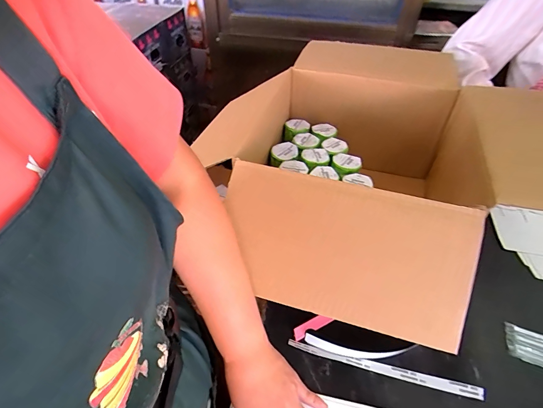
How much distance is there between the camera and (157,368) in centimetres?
26.3

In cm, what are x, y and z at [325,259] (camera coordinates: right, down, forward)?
(6.9, 7.0, 41.7)

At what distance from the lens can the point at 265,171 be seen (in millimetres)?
433

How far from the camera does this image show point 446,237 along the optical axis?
1.276ft

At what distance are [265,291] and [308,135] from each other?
37.7 centimetres

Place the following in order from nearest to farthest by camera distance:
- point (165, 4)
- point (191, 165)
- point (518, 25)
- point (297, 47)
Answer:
point (191, 165), point (518, 25), point (297, 47), point (165, 4)

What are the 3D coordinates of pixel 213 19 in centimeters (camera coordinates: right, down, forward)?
(-20.1, -63.9, 114.0)

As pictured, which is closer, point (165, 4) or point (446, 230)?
point (446, 230)

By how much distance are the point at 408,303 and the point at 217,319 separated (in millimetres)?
226

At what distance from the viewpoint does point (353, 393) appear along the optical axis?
1.405ft

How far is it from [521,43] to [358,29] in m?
0.47

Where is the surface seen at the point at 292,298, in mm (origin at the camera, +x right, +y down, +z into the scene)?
(27, 117, 409)

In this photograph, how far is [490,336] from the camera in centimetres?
48.2

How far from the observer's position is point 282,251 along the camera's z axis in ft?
1.39

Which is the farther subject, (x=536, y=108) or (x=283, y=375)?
(x=536, y=108)

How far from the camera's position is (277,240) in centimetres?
42.6

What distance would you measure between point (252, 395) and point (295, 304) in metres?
0.11

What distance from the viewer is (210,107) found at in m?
1.79

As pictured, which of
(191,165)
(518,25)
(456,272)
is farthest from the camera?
(518,25)

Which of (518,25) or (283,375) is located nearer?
(283,375)

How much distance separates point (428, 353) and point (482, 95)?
1.408 ft

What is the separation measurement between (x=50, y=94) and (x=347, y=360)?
453 mm

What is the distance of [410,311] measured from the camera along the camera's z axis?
390 mm
